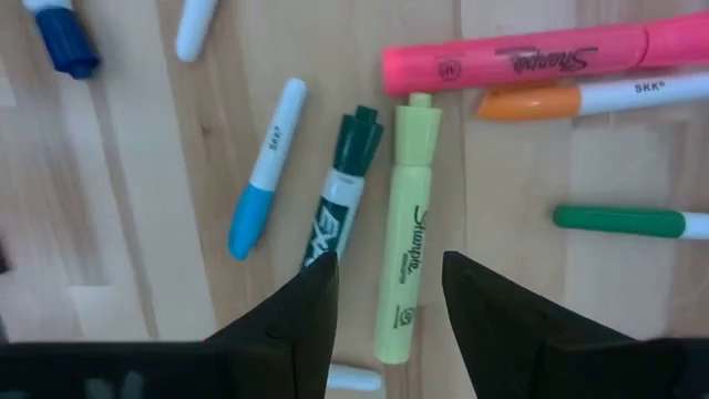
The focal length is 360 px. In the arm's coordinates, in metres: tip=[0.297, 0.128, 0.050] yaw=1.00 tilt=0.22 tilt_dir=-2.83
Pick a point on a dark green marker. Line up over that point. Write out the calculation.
Dark green marker: at (340, 200)
Spot straight below the gripper: (398, 222)
Gap right in the picture: about -0.025 m
Gap up in the picture: about 0.009 m
Picture right, in the arm's axes = (cos(yaw), sin(yaw)) = (cos(1.00), sin(1.00)) = (0.540, 0.841)
Picture up, in the arm's axes = (-sin(yaw), cos(yaw)) = (-0.841, 0.540)
Move = gap right * picture right + gap up * picture up = -0.025 * (0.540, 0.841) + 0.009 * (-0.841, 0.540) = (-0.021, -0.016) m
Target = tip + move = (0.297, 0.128) + (-0.021, -0.016) = (0.276, 0.112) m
Distance to move = sqrt((-0.021)^2 + (-0.016)^2) = 0.026 m
Lined up to begin with (within 0.02 m)? 0.026 >= 0.02, so no
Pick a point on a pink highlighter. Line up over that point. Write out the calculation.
Pink highlighter: at (521, 61)
Spot straight below the gripper: (398, 222)
Gap right in the picture: about 0.044 m
Gap up in the picture: about 0.064 m
Picture right, in the arm's axes = (cos(yaw), sin(yaw)) = (cos(1.00), sin(1.00)) = (0.540, 0.841)
Picture up, in the arm's axes = (-sin(yaw), cos(yaw)) = (-0.841, 0.540)
Move = gap right * picture right + gap up * picture up = 0.044 * (0.540, 0.841) + 0.064 * (-0.841, 0.540) = (-0.030, 0.072) m
Target = tip + move = (0.297, 0.128) + (-0.030, 0.072) = (0.267, 0.200) m
Distance to move = sqrt((-0.030)^2 + 0.072^2) = 0.078 m
Lined up to begin with (within 0.02 m)? 0.078 >= 0.02, so no
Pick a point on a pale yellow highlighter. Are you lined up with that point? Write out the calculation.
Pale yellow highlighter: at (407, 239)
Spot straight below the gripper: (398, 222)
Gap right in the picture: about 0.003 m
Gap up in the picture: about -0.007 m
Picture right, in the arm's axes = (cos(yaw), sin(yaw)) = (cos(1.00), sin(1.00)) = (0.540, 0.841)
Picture up, in the arm's axes = (-sin(yaw), cos(yaw)) = (-0.841, 0.540)
Move = gap right * picture right + gap up * picture up = 0.003 * (0.540, 0.841) + (-0.007) * (-0.841, 0.540) = (0.008, -0.001) m
Target = tip + move = (0.297, 0.128) + (0.008, -0.001) = (0.305, 0.127) m
Distance to move = sqrt(0.008^2 + (-0.001)^2) = 0.008 m
Lined up (within 0.02 m)? 0.008 < 0.02, so yes
